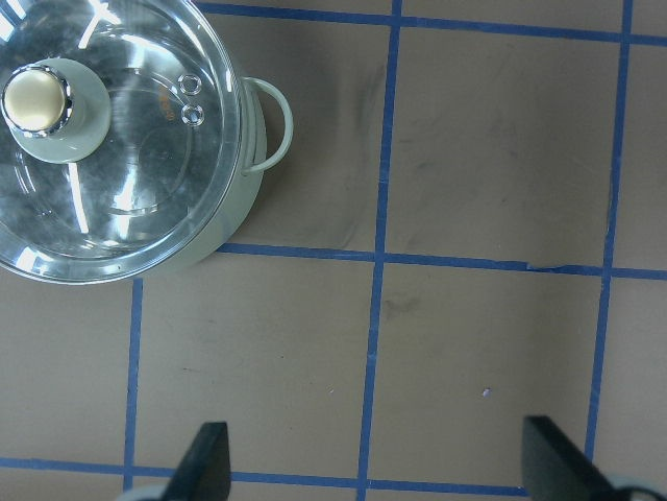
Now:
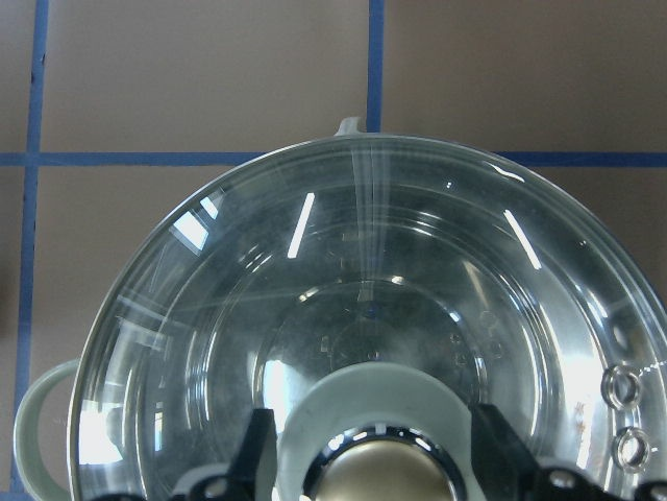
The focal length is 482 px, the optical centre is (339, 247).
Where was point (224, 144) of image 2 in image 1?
out of view
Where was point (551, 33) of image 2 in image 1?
out of view
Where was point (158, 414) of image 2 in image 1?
out of view
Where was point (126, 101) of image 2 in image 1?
out of view
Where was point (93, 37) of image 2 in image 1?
out of view
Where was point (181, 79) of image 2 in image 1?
out of view
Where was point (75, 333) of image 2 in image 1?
out of view
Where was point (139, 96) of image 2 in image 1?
out of view
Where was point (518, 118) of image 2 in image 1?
out of view
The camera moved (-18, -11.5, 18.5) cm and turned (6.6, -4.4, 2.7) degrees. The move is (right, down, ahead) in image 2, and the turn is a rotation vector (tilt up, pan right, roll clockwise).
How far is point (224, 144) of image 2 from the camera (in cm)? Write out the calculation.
Match in image 1: out of view, so can't triangulate
Estimated depth: about 33.4 cm
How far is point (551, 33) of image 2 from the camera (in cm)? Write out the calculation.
Match in image 1: out of view, so can't triangulate
Estimated depth: about 32.5 cm
